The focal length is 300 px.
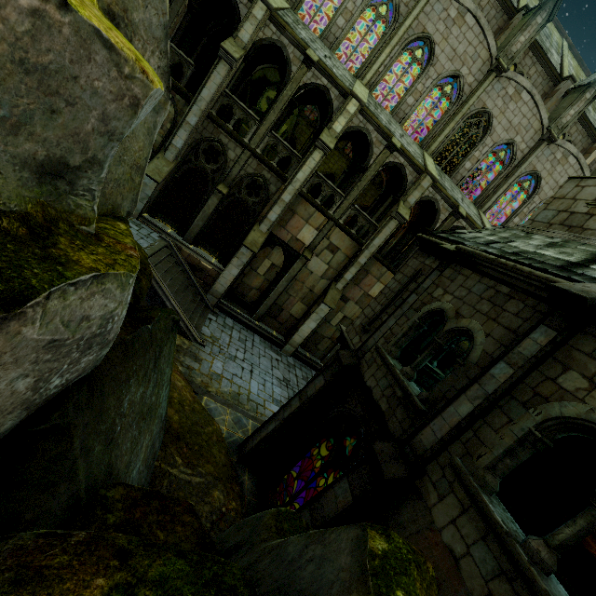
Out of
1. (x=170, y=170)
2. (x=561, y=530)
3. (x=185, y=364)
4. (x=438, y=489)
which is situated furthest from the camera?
(x=170, y=170)

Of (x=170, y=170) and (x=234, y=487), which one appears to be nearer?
(x=234, y=487)

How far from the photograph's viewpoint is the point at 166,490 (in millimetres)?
7363

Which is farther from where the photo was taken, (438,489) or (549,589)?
(438,489)

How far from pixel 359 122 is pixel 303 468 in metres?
17.5

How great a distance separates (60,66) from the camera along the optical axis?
173 cm

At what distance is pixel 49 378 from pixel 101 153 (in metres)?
1.74

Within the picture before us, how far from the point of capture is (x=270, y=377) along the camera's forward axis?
16.3 metres

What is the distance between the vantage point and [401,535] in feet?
16.7

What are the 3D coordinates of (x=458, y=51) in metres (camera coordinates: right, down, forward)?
(9.78, -14.99, 18.14)

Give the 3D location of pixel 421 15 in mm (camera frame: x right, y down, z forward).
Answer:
(7162, -16405, 17297)

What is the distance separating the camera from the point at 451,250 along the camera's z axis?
26.0 ft

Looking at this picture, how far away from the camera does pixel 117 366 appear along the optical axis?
11.8 feet

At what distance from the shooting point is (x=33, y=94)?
171 centimetres

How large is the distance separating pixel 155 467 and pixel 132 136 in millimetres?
7597

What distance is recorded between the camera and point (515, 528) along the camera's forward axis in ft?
13.9

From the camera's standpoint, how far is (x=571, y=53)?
84.3 ft

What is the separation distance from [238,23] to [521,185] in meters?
21.2

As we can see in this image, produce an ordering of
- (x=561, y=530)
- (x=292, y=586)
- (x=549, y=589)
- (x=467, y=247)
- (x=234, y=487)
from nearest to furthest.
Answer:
(x=292, y=586), (x=549, y=589), (x=561, y=530), (x=467, y=247), (x=234, y=487)

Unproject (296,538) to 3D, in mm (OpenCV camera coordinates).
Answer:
(-13, 2319, 2871)

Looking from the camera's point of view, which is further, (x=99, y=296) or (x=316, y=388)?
(x=316, y=388)

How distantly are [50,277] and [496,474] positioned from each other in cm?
610

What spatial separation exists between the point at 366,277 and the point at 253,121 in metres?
11.2
